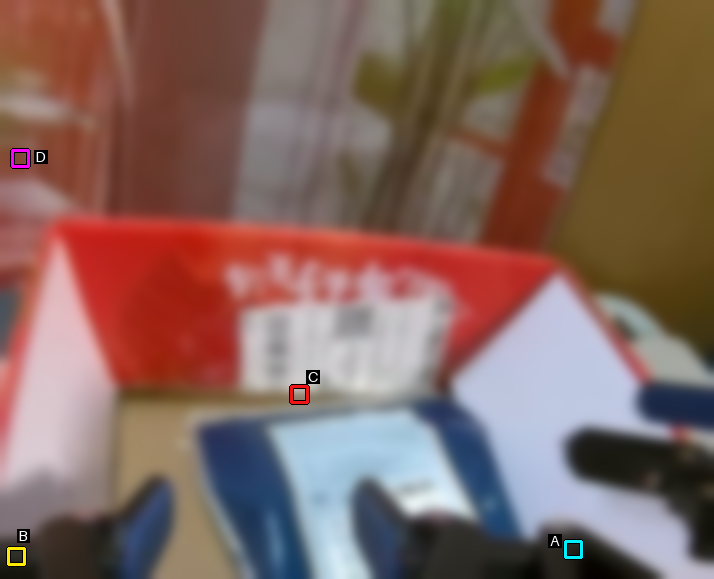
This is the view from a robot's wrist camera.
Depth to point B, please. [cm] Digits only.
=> 7.7
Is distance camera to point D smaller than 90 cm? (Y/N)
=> Y.
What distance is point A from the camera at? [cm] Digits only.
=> 8.7
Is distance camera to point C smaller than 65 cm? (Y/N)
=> Y.
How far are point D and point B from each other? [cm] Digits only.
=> 46.8
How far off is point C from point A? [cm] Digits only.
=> 28.2
